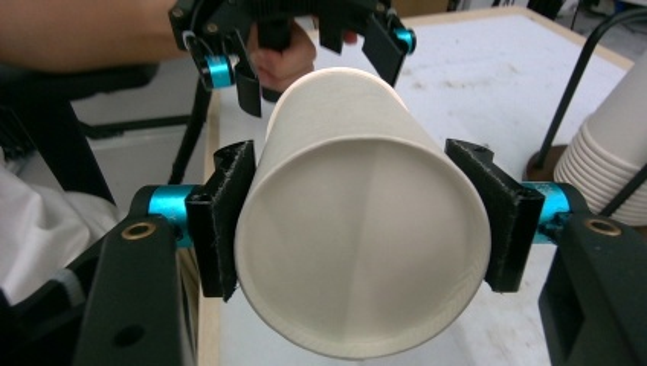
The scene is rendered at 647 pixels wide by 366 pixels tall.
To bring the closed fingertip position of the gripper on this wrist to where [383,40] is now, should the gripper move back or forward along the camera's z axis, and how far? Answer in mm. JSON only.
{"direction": "forward", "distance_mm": 67}

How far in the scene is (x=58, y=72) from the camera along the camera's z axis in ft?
1.099

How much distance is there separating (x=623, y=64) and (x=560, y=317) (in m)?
0.524

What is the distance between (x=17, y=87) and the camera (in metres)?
0.324

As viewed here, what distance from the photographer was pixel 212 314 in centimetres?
21.5

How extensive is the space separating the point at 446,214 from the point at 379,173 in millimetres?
18

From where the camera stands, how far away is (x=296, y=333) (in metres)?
0.083

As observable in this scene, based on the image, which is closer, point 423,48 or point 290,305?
point 290,305

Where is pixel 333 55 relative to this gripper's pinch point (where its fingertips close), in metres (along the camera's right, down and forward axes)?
(0.006, -0.188, 0.361)

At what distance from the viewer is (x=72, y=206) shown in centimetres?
32.9

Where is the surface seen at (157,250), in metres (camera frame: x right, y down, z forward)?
(-0.031, 0.013, 0.061)

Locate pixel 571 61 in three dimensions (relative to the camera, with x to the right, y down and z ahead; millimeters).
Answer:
(330, -161, 438)

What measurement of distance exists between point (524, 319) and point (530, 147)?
18.1 centimetres

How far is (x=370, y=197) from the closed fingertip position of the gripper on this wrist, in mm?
43

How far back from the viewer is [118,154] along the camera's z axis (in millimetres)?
1284

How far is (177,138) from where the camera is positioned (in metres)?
1.330

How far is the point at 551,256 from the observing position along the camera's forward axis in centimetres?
23.5

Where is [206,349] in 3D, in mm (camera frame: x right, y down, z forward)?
(-71, 102, 200)

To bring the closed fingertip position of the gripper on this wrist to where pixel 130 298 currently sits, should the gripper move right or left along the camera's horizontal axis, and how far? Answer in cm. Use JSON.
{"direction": "left", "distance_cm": 3.9}

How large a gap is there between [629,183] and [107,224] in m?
0.432

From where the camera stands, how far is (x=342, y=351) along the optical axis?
3.31 inches

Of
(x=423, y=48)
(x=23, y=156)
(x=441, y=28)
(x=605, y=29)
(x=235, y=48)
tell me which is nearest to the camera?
(x=235, y=48)

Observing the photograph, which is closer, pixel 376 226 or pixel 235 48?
pixel 376 226

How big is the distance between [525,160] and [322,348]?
296 millimetres

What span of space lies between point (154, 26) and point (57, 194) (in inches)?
7.44

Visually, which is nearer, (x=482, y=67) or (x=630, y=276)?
(x=630, y=276)

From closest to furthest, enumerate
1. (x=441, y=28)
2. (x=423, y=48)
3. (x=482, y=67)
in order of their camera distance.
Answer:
(x=482, y=67) < (x=423, y=48) < (x=441, y=28)
